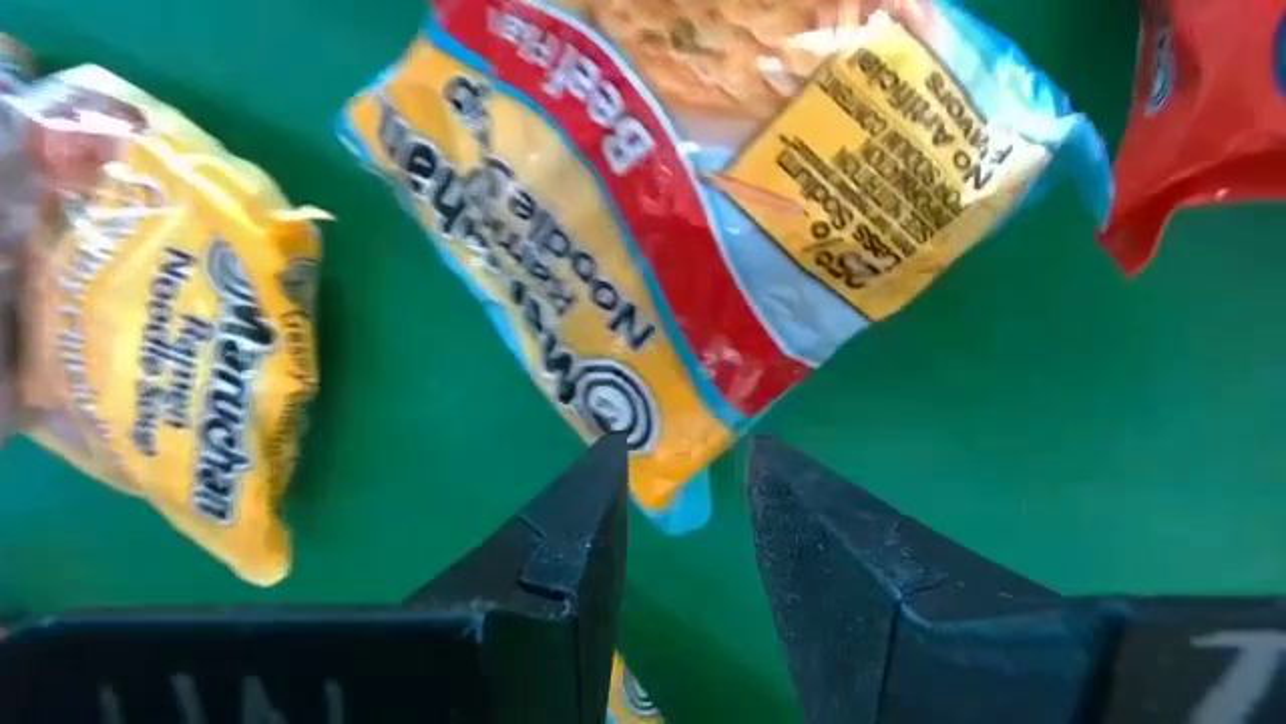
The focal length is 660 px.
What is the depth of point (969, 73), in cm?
9.4
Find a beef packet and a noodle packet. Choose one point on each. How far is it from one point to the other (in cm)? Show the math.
Beef packet: pixel (698, 177), depth ≈ 10.7 cm
Noodle packet: pixel (171, 250), depth ≈ 17.6 cm
Offset across the image ≈ 13.7 cm
Depth offset = 17.6 − 10.7 = 6.9 cm
Straight-line distance = √(offset across the image² + depth offset²) = √(13.7² + 6.9²) = 15.3 cm
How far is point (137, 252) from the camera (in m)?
0.18
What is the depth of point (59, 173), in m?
0.17
